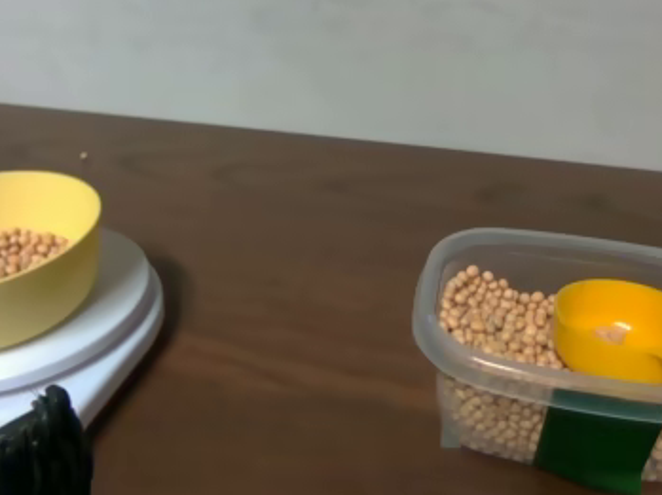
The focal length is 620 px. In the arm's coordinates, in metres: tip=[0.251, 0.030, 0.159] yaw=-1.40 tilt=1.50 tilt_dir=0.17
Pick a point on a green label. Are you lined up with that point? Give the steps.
Green label: at (602, 442)
Spot straight below the gripper: below the picture
Gap right in the picture ~ 0.099 m
Gap up in the picture ~ 0.120 m
Picture right, in the arm's axes = (cos(yaw), sin(yaw)) = (cos(-1.40), sin(-1.40)) = (0.170, -0.985)
Picture up, in the arm's axes = (-sin(yaw), cos(yaw)) = (0.985, 0.170)
Move = gap right * picture right + gap up * picture up = 0.099 * (0.170, -0.985) + 0.120 * (0.985, 0.170) = (0.135, -0.077) m
Target = tip + move = (0.251, 0.030) + (0.135, -0.077) = (0.386, -0.047) m
Distance to move = sqrt(0.135**2 + (-0.077)**2) = 0.155 m
Lined up (within 0.02 m)? 0.155 >= 0.02, so no
